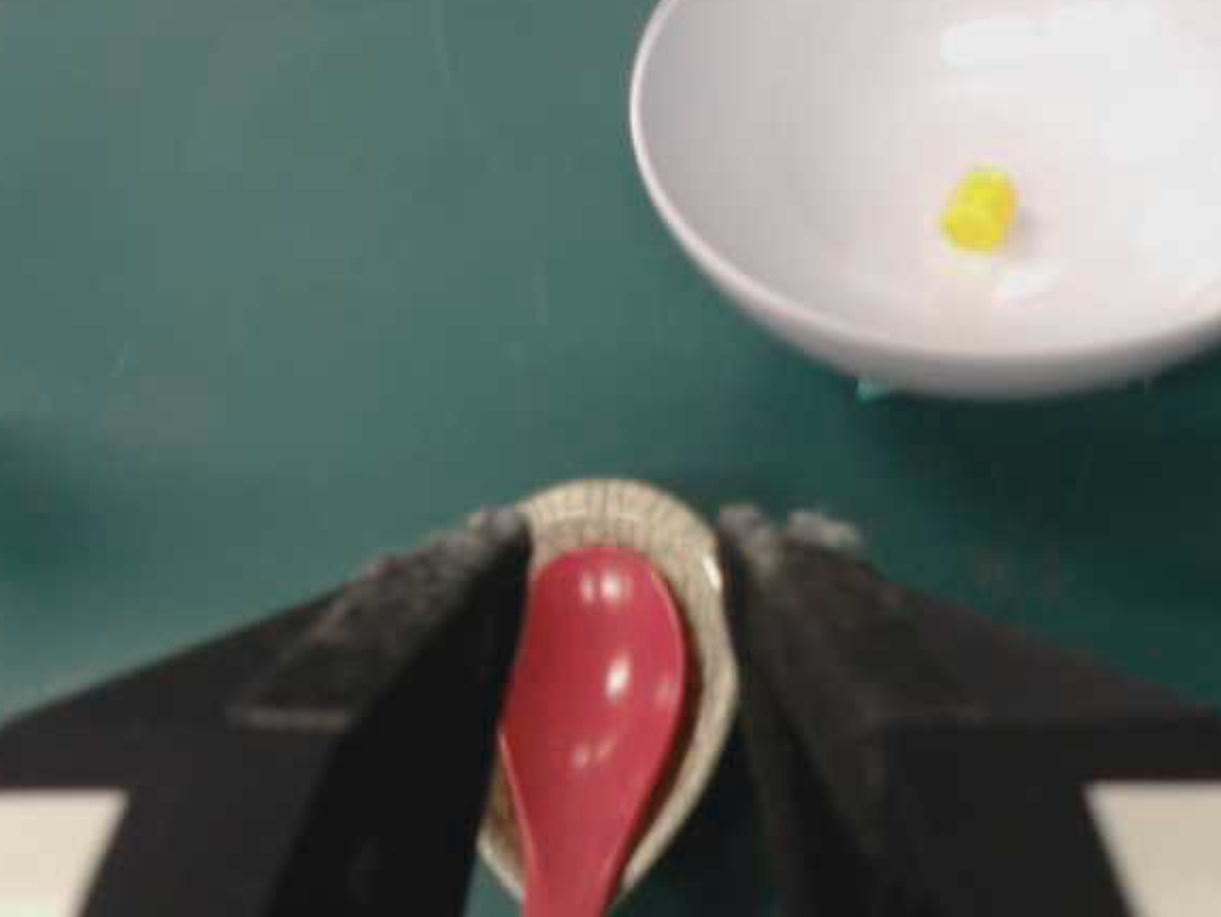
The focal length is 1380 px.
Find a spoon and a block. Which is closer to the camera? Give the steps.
Spoon: at (592, 690), depth ≈ 26.6 cm
Block: at (981, 209), depth ≈ 31.0 cm
Compare the depths: 26.6 < 31.0
Closer to the camera: spoon
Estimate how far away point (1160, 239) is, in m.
0.307
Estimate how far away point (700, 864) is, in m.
0.268
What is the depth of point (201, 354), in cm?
36.1
